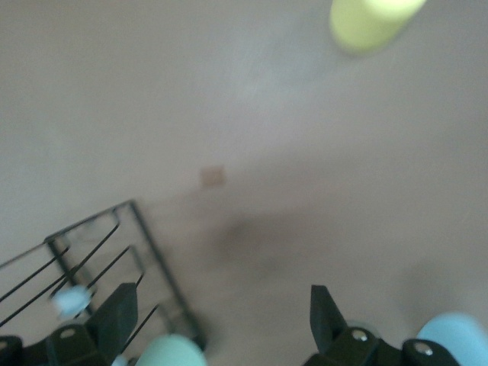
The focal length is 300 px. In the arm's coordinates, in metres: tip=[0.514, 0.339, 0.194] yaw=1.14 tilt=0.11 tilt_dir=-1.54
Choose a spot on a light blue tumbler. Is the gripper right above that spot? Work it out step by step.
Light blue tumbler: at (456, 334)
Where the gripper would land: (251, 206)
Error right in the image ≈ 0.239 m
Error up in the image ≈ -0.147 m
Image right, in the arm's axes = (cos(yaw), sin(yaw)) = (cos(1.14), sin(1.14)) = (0.418, 0.909)
Image up, in the arm's axes = (-sin(yaw), cos(yaw)) = (-0.909, 0.418)
Move = error right × image right + error up × image up = 0.239 × (0.418, 0.909) + (-0.147) × (-0.909, 0.418) = (0.234, 0.156) m
New position = tip + move = (0.514, 0.339) + (0.234, 0.156) = (0.748, 0.495) m
Length of the move = √(0.234² + 0.156²) = 0.281 m
Lined up (within 0.02 m)? 0.281 ≥ 0.02, so no
